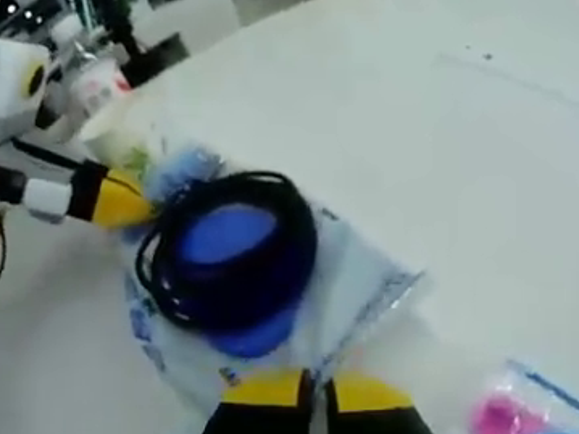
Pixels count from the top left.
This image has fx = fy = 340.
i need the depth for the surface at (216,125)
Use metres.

0.341 m, roughly.

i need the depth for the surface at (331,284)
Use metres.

0.157 m, roughly.

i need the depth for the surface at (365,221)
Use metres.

0.194 m, roughly.

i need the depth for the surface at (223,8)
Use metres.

1.773 m, roughly.

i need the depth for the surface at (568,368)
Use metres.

0.100 m, roughly.

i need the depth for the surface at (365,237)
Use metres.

0.186 m, roughly.

